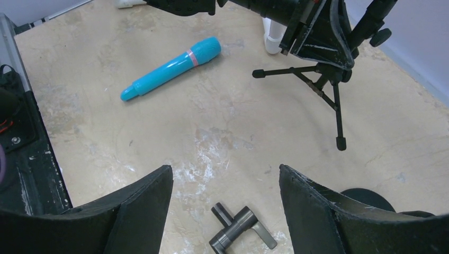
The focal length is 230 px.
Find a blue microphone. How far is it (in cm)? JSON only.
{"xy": [205, 50], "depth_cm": 48.0}
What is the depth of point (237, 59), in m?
0.51
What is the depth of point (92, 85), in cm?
50.8
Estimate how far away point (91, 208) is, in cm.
7.6
